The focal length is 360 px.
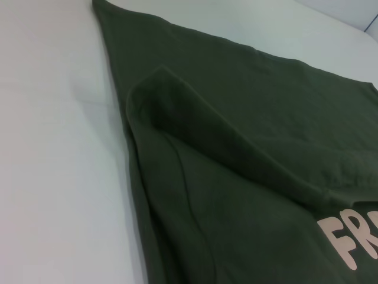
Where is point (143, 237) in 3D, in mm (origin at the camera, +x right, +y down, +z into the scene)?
(-26, 57, 222)

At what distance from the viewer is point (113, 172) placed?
0.26 m

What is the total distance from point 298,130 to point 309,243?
6.69 inches

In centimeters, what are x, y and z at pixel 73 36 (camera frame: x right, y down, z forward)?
(-11.0, -10.6, 35.8)

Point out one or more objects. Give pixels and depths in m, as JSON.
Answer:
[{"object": "letters", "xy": [340, 240], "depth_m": 0.310}]

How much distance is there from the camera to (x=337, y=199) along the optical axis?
352 millimetres

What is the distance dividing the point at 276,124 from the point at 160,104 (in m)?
0.17

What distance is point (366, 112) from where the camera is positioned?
56.7cm

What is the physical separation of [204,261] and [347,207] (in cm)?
19.1

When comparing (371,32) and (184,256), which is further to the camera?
(371,32)

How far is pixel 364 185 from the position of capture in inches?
15.76

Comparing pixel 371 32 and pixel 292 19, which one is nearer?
pixel 292 19

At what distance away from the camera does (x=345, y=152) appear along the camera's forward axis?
438 millimetres

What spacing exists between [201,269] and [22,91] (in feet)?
0.60

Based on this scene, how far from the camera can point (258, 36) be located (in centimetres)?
60.4

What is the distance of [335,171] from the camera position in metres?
0.39

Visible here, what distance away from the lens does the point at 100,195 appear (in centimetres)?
23.6

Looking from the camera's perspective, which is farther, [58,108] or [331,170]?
[331,170]
